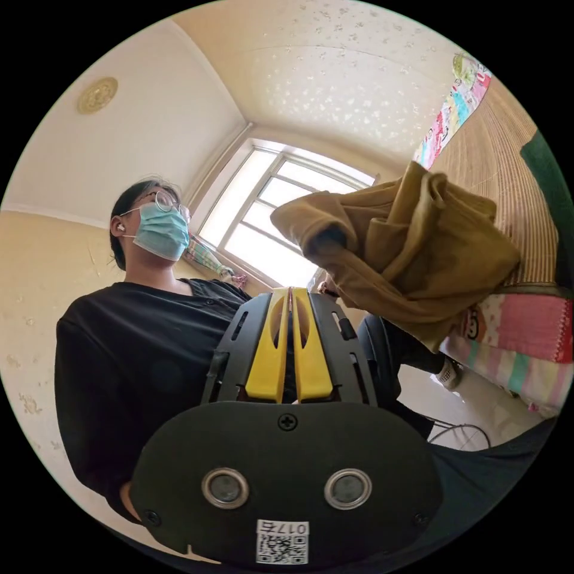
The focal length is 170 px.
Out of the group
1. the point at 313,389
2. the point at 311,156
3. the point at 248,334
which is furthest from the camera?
the point at 311,156

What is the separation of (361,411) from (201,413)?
0.054 meters

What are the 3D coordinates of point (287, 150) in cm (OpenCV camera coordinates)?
(0.5, -217.1, 216.5)

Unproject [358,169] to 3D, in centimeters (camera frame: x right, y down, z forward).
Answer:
(93.6, -156.6, 180.4)

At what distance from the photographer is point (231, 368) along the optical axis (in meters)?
0.065

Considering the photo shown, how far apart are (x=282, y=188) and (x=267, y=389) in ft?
9.133

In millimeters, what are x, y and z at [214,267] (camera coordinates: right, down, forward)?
(-993, -270, 2160)

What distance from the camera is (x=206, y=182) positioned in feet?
7.854

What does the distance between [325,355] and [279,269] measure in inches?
87.69

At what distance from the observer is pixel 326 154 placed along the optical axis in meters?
1.904

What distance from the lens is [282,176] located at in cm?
235.6

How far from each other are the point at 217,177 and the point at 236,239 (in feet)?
3.882

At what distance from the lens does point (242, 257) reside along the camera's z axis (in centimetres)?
246.8

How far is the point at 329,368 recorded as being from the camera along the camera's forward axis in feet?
0.215

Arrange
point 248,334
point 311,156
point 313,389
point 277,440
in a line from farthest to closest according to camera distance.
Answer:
1. point 311,156
2. point 248,334
3. point 313,389
4. point 277,440

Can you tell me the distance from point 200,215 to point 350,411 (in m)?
3.280

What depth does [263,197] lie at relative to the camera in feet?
8.019

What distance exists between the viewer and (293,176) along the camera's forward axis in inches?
91.59

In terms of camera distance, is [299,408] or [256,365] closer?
[299,408]

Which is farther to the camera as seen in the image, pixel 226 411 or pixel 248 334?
pixel 248 334

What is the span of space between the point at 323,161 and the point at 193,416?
278.7cm

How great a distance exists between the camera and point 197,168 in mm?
2264

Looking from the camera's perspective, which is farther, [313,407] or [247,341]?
[247,341]
